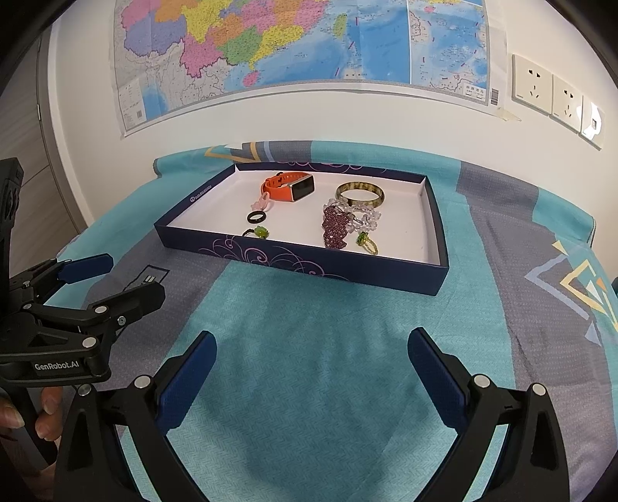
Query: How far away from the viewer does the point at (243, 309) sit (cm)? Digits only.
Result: 18
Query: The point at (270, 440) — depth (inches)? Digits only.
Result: 4
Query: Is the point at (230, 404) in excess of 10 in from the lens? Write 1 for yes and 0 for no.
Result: 0
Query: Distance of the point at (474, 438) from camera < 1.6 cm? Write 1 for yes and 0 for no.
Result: 0
